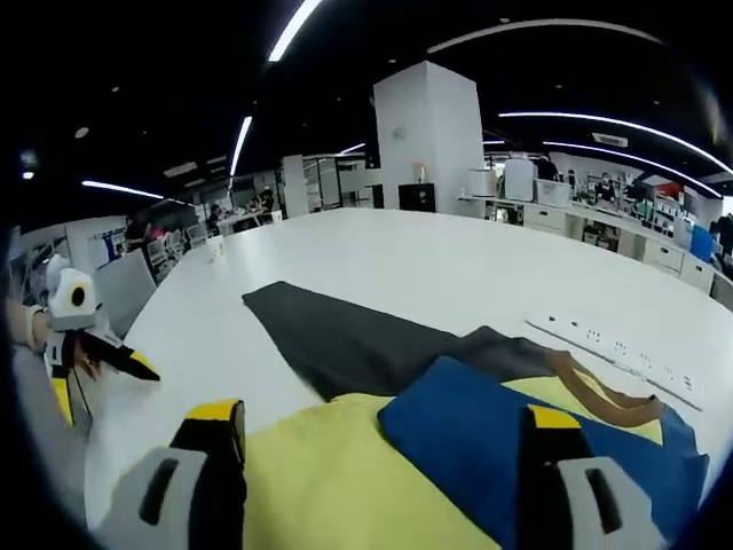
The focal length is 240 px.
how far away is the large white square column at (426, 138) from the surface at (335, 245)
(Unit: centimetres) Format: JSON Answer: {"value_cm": 217.8}
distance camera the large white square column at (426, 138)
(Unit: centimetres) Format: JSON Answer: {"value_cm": 211.9}
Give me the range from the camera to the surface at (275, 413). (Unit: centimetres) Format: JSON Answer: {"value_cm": 17.0}
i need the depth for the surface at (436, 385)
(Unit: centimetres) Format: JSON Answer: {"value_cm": 17.2}
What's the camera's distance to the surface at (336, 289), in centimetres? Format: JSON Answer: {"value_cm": 38.2}
